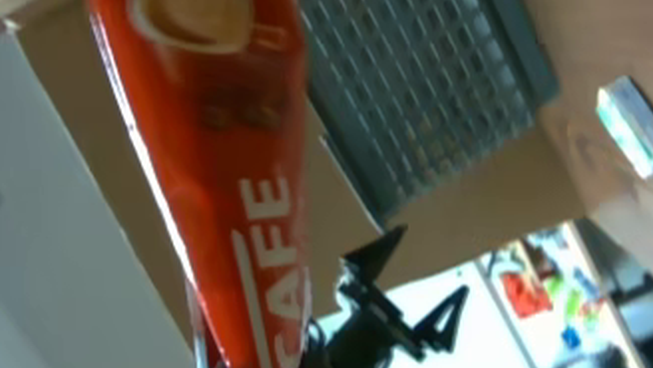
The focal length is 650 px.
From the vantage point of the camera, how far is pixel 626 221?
84.4cm

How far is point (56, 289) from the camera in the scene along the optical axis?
2818mm

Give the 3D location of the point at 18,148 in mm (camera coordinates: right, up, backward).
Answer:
(-1312, 151, -2644)

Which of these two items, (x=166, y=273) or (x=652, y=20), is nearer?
(x=652, y=20)

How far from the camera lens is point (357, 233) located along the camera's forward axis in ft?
3.674

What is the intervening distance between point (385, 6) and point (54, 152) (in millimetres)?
2267

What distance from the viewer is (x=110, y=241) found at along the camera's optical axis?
276.2 centimetres

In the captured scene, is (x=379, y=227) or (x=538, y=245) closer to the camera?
(x=379, y=227)

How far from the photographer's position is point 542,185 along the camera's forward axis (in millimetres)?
1073

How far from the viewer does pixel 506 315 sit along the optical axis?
277.6 centimetres

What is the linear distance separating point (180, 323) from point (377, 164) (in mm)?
608

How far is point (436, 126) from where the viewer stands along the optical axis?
0.805 metres

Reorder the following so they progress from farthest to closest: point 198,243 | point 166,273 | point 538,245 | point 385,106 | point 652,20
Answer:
point 538,245 → point 166,273 → point 385,106 → point 652,20 → point 198,243

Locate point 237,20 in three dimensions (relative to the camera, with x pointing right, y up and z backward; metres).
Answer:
(-0.012, 0.021, -0.082)

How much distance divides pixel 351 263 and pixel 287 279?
61.5 cm

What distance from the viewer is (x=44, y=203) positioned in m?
2.712

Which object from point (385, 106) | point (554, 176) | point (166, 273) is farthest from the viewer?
point (166, 273)

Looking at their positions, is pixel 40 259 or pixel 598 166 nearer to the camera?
pixel 598 166

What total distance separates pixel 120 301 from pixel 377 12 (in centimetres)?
241.8

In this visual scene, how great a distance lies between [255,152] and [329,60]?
697 millimetres

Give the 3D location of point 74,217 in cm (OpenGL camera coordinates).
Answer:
(-109.5, -14.7, -273.1)

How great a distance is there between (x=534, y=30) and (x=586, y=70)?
0.132 metres

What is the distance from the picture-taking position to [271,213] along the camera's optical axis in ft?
0.266
